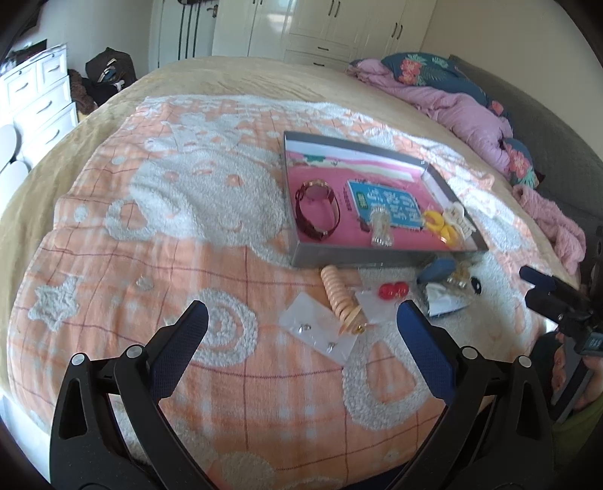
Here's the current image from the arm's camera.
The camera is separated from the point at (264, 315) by 7.2 inches.
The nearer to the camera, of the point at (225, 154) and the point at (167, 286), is the point at (167, 286).
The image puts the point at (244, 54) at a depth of 71.7 inches.
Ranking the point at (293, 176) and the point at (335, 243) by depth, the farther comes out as the point at (293, 176).
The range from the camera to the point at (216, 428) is 4.6 inches.
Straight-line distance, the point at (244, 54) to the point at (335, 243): 102.3 inches.
